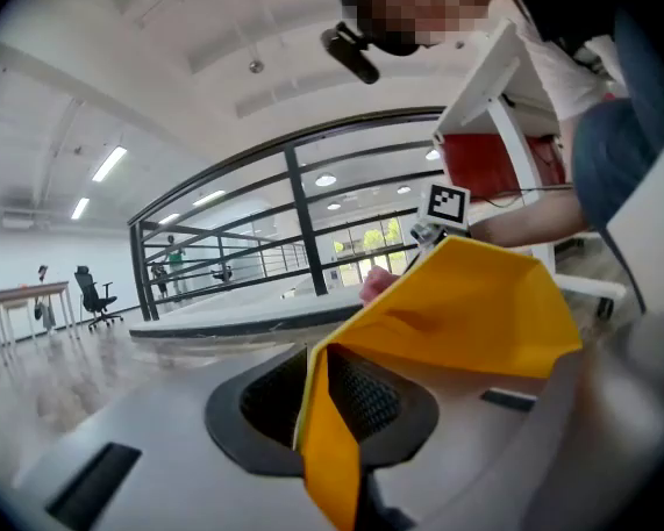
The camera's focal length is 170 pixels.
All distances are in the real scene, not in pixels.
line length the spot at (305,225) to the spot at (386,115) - 76.0 cm
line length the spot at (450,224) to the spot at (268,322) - 79.6 cm
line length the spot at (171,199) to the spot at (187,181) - 20.9 cm
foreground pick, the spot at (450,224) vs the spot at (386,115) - The spot at (450,224)
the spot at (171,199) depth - 90.4 cm
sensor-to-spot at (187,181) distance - 86.4 cm
